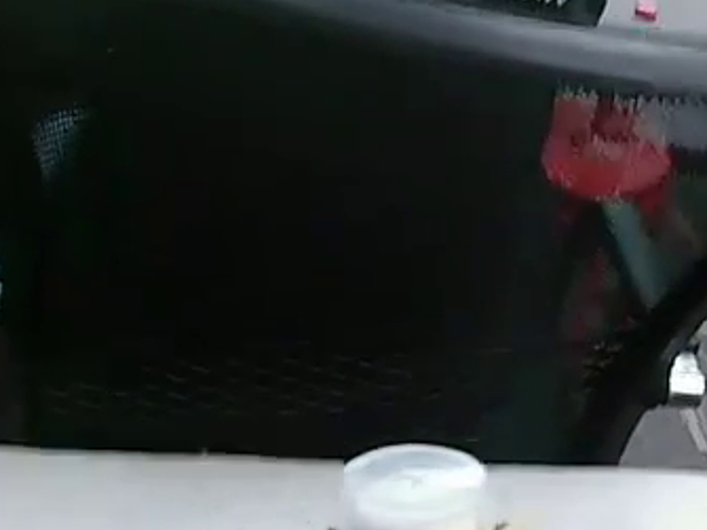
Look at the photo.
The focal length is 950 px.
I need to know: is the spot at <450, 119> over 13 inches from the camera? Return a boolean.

True

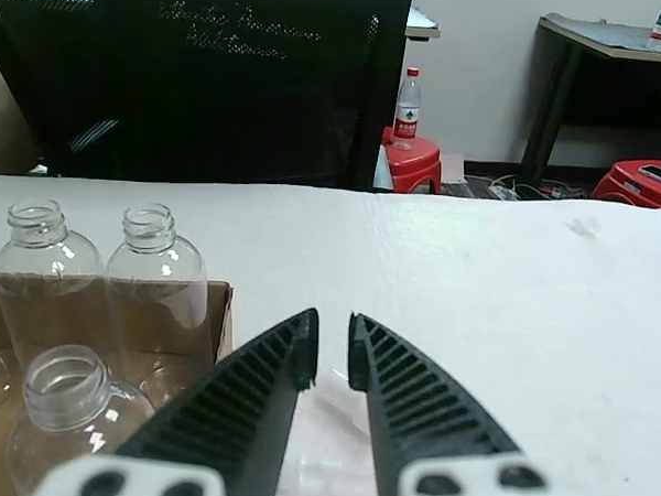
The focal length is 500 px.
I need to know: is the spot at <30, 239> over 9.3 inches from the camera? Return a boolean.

False

